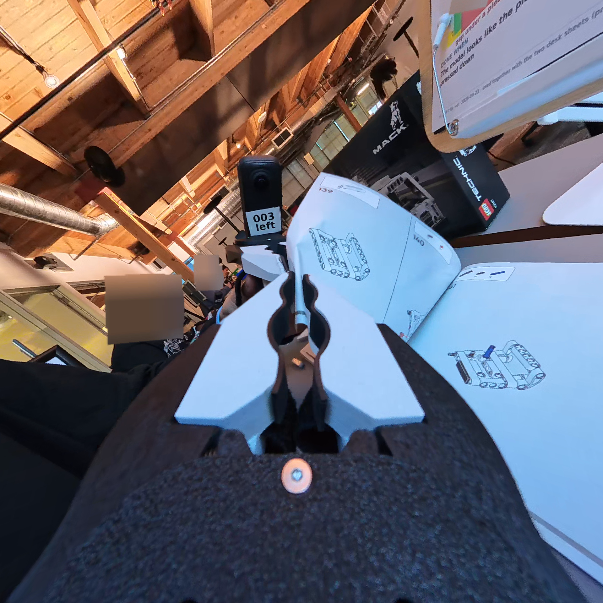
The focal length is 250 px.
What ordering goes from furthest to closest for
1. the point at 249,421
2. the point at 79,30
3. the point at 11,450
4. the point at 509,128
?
the point at 79,30 > the point at 11,450 > the point at 509,128 > the point at 249,421

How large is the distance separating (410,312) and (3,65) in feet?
12.812

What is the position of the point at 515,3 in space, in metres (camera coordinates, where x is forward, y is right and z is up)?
(0.157, 0.133, 0.185)

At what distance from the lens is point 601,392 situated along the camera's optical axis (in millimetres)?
131

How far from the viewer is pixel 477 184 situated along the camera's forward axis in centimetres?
30.0

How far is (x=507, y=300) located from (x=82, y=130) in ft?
15.620

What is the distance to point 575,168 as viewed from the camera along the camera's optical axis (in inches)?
10.83

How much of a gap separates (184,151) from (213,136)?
1.667 feet

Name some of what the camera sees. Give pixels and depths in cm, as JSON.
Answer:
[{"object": "black set box", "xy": [457, 182], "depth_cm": 29.0}, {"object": "clipboard stand", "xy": [522, 65], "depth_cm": 16.0}, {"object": "flat page", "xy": [489, 326], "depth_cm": 19.9}]

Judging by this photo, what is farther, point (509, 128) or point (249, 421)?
point (509, 128)

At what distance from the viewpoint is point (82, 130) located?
323.0 cm

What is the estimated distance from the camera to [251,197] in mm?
271

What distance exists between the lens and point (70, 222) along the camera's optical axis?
302.1 cm

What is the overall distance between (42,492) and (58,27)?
3.834 meters

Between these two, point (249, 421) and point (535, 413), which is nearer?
point (249, 421)

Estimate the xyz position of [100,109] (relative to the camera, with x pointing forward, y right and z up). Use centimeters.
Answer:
(319.9, -253.9, 242.8)

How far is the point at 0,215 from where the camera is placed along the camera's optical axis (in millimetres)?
3216

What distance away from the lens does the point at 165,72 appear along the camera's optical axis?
348.2 centimetres
